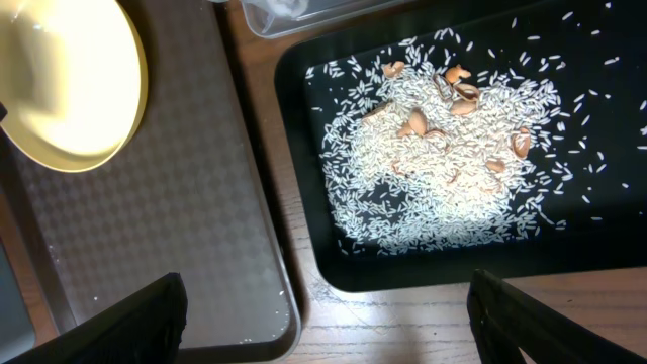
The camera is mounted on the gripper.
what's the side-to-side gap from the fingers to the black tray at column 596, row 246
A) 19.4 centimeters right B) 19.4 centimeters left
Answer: A)
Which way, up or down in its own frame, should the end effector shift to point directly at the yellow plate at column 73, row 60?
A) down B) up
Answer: B)
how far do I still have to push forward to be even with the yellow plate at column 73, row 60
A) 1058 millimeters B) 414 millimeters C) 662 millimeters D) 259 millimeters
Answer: D)
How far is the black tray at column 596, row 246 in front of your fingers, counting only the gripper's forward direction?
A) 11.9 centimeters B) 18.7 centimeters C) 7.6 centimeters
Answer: A)
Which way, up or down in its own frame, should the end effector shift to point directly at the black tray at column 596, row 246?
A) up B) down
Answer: B)
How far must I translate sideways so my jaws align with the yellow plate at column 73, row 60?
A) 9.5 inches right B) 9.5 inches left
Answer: B)
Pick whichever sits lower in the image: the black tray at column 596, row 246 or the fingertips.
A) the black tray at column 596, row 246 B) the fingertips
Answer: B)
